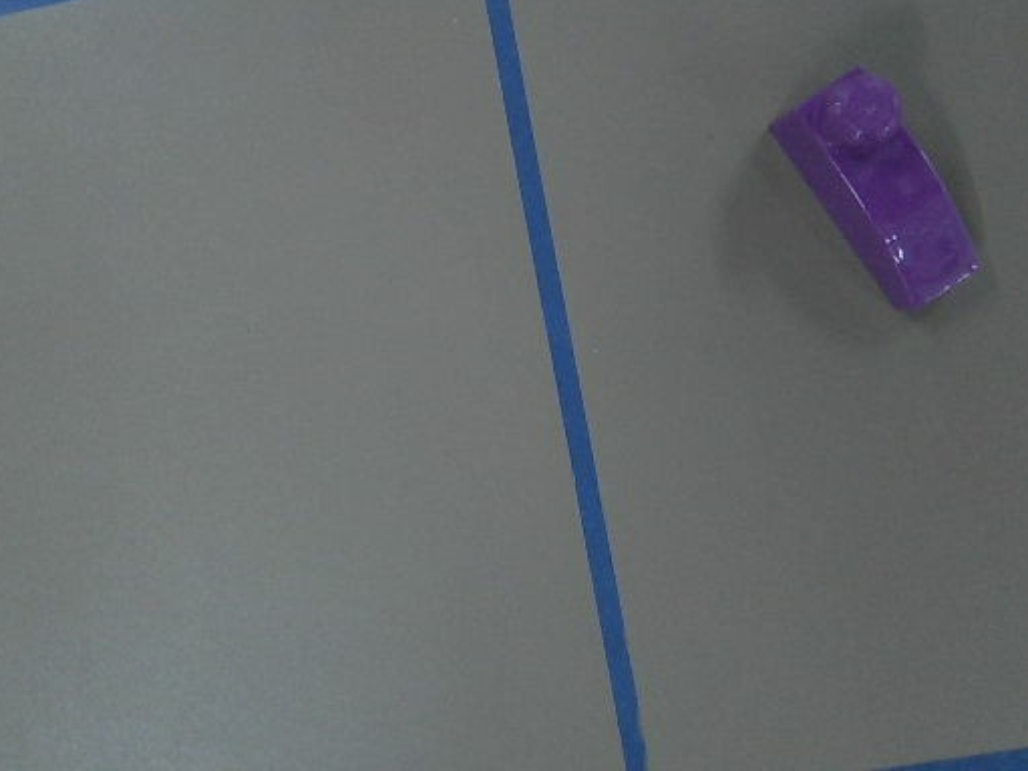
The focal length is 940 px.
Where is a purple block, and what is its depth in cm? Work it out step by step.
Position in the image: (880, 188)
Edge pixels: (819, 92), (954, 286)
Size in the image = √((954 - 819)² + (286 - 92)²) = 236 px
Physical size ≈ 9.3 cm
Depth = focal length · physical size / size in the image = 940 · 9.3 / 236 = 37.0 cm
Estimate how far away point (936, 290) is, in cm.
36.6
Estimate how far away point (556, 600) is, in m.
0.404
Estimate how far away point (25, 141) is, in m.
0.424
